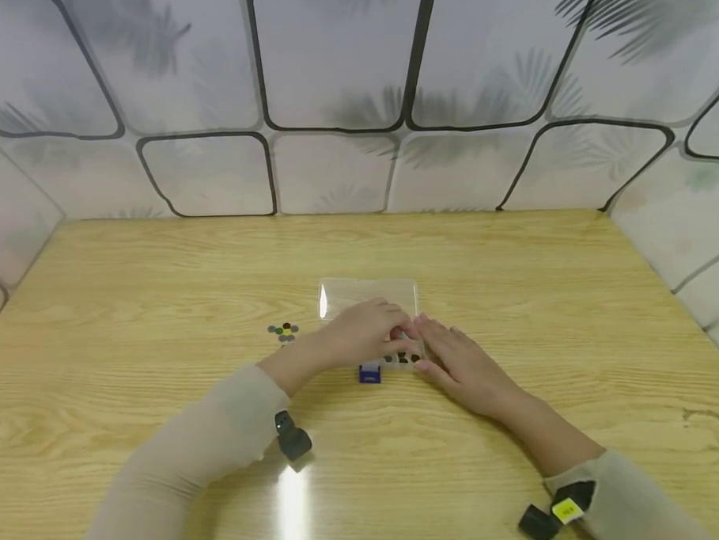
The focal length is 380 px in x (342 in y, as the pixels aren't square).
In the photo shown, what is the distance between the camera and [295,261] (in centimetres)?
60.8

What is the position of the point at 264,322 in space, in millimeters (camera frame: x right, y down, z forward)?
(-134, 82, 524)

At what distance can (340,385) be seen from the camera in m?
0.47

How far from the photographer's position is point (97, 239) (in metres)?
0.60

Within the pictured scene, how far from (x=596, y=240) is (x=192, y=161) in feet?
2.19

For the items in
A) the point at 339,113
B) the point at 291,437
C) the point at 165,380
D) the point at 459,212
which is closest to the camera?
the point at 291,437

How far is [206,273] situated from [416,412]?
0.37m

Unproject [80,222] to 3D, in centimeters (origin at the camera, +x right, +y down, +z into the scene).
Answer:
(-50.4, -9.6, 62.8)

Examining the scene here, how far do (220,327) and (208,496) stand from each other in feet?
0.72

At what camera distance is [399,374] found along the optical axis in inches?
19.21

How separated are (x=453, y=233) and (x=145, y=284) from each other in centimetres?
51.0

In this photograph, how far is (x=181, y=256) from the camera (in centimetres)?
59.5

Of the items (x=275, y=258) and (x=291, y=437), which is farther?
(x=275, y=258)

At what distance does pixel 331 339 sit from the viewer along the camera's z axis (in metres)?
0.39

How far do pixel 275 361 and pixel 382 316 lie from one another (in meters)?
0.13

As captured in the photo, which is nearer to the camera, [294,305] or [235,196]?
[294,305]

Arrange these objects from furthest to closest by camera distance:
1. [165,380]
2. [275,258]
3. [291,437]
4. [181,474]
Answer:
[275,258]
[165,380]
[291,437]
[181,474]

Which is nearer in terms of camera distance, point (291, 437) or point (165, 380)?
point (291, 437)

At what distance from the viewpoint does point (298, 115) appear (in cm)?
51.6

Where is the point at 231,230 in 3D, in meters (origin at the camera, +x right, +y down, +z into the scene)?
(-0.229, -0.079, 0.656)

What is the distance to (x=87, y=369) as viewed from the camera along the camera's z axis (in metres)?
0.45

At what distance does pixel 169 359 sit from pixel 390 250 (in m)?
0.38

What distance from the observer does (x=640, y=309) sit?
0.59 meters
